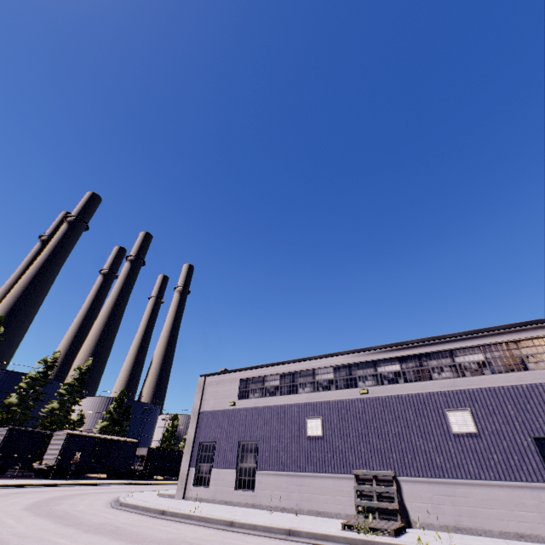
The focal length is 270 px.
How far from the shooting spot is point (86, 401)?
190ft

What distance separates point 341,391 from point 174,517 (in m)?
10.2

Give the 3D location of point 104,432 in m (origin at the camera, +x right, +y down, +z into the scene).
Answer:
(-31.53, 29.94, 51.09)

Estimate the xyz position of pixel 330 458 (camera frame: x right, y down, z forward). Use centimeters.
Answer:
(310, 987, 1446)

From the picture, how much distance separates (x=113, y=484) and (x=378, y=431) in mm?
34415

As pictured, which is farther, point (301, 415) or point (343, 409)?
point (301, 415)

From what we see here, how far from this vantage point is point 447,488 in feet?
38.0

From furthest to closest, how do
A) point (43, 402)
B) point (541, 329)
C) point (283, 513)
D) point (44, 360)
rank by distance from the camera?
1. point (43, 402)
2. point (44, 360)
3. point (283, 513)
4. point (541, 329)

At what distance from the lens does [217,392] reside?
68.3ft

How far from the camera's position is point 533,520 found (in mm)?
9969

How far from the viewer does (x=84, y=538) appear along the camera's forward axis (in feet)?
27.8

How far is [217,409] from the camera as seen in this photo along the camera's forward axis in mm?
19984

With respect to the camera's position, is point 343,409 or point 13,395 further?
point 13,395

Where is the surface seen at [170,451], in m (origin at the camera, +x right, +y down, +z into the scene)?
(-17.34, 30.55, 46.44)

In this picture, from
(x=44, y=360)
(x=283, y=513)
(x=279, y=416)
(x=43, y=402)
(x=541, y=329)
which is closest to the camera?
(x=541, y=329)

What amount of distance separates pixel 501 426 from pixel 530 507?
2.68m

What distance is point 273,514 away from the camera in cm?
1338

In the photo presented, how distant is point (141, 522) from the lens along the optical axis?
11414mm

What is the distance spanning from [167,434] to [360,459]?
60735 mm

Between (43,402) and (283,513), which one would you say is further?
(43,402)

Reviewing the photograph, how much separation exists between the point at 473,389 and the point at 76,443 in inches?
1767

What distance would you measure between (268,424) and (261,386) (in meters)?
2.59

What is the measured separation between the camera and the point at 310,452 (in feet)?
49.7
